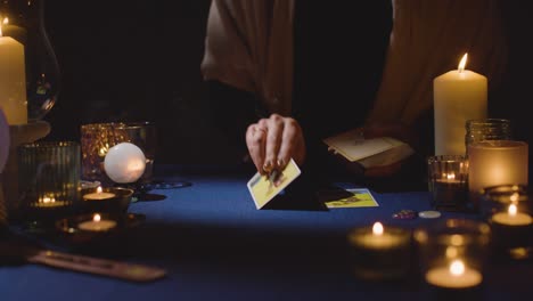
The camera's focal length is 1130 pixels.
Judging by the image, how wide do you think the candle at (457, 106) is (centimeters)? Roughly 8.4 centimeters.
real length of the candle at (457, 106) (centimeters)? About 15.5 centimeters.
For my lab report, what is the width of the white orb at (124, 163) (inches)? Something like 2.4 inches.
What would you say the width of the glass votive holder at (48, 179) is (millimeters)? Approximately 85 millimeters.
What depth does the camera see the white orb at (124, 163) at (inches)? Roughly 67.6 inches from the viewpoint.
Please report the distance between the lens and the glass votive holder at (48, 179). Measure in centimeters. Close to 153.8 centimeters.
